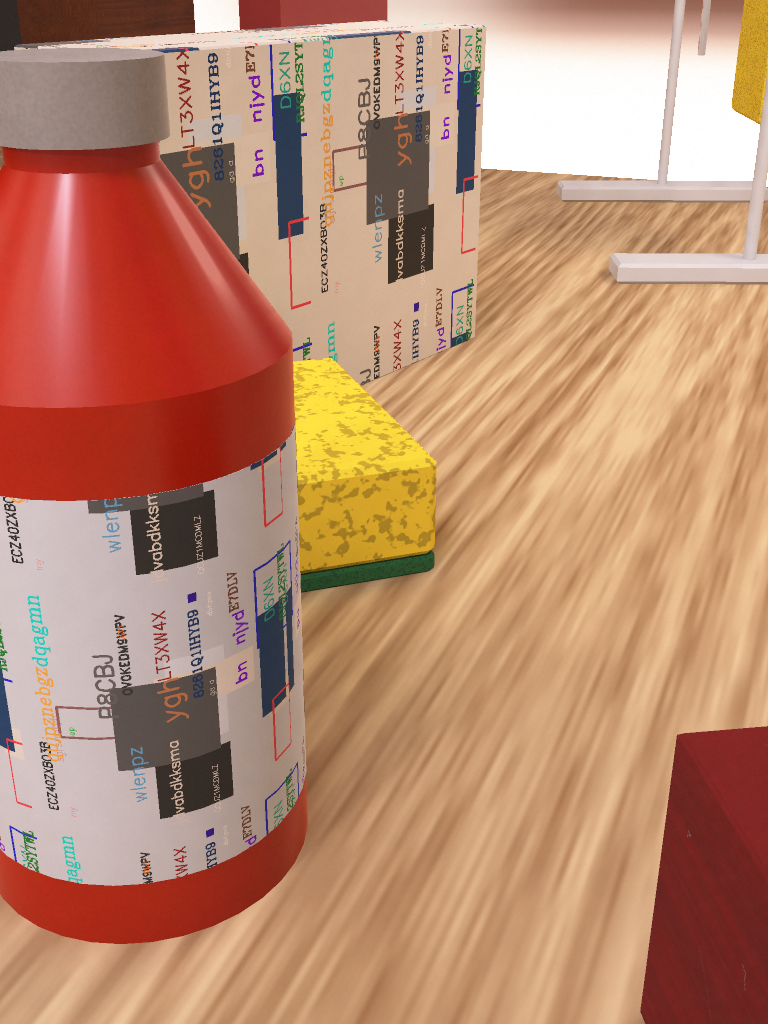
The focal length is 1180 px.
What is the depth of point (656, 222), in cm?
85.2
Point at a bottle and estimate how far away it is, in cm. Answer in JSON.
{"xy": [138, 526], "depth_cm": 19.5}
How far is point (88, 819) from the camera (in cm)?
21.9
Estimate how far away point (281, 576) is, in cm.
22.2
